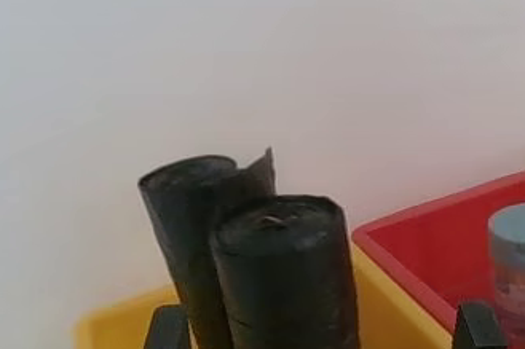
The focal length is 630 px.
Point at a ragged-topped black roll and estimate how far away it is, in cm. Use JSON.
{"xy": [281, 255], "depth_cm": 20.8}
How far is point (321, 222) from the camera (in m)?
0.221
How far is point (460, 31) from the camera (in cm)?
47.0
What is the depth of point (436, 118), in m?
0.490
